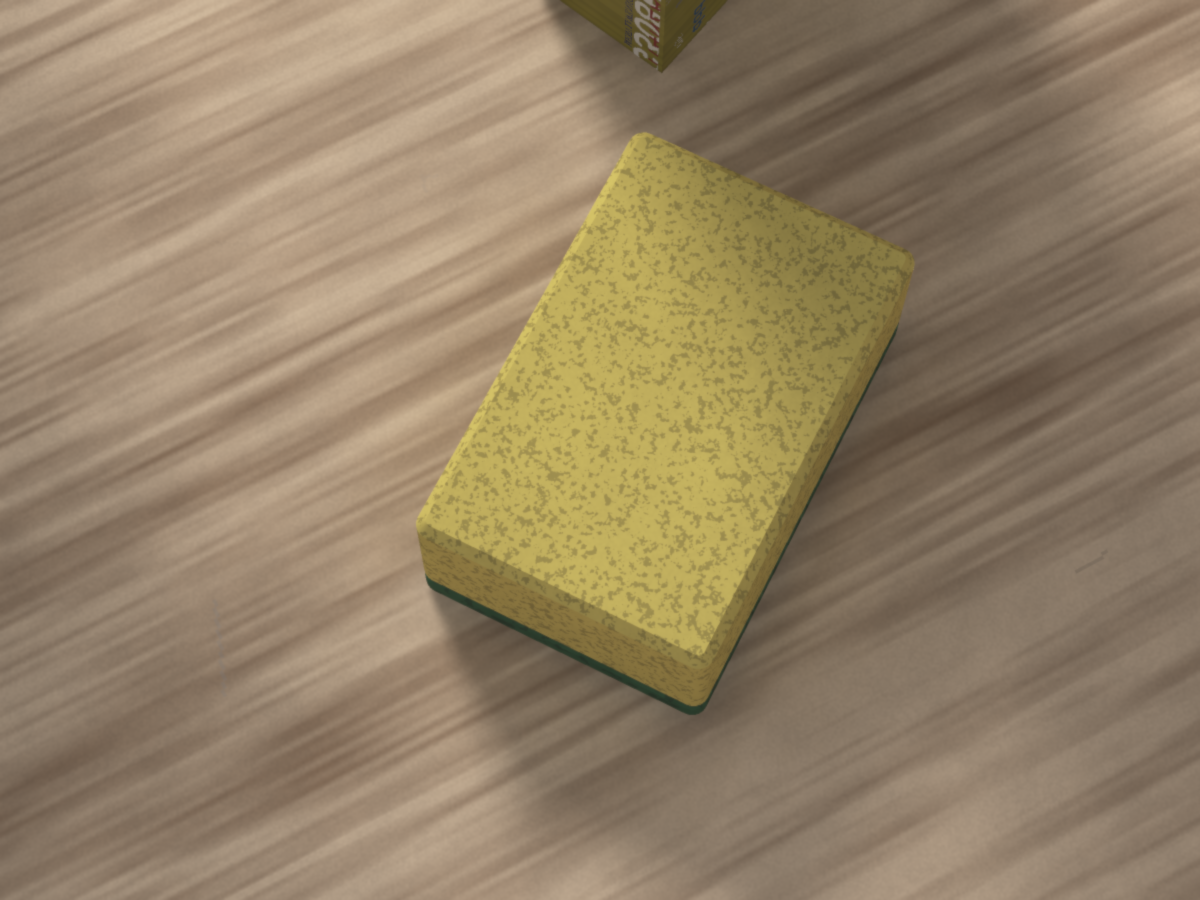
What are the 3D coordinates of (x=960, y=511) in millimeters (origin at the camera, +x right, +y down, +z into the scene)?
(74, 13, 550)

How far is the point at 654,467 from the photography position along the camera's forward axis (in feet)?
1.69

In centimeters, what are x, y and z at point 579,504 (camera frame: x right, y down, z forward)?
(-0.4, 1.0, 51.2)

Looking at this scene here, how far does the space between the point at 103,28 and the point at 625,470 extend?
0.17 metres

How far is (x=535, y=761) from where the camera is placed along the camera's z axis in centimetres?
53.1

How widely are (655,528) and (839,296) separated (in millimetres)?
61

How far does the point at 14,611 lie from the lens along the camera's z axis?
54.2 centimetres

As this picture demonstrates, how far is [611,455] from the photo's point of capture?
51.6cm

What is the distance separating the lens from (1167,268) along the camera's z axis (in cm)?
57.0

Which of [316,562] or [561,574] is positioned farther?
[316,562]

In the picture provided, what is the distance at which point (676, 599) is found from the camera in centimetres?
50.6

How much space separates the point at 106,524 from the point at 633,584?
0.12 metres

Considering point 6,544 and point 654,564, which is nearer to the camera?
point 654,564

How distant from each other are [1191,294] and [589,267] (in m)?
0.13

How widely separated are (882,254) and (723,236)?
3.2cm

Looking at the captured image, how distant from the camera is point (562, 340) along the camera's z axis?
52.4 centimetres

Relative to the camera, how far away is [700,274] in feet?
1.74

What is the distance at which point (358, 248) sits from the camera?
1.874ft

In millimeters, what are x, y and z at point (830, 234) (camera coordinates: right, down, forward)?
(46, -43, 533)

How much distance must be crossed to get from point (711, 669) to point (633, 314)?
0.237ft
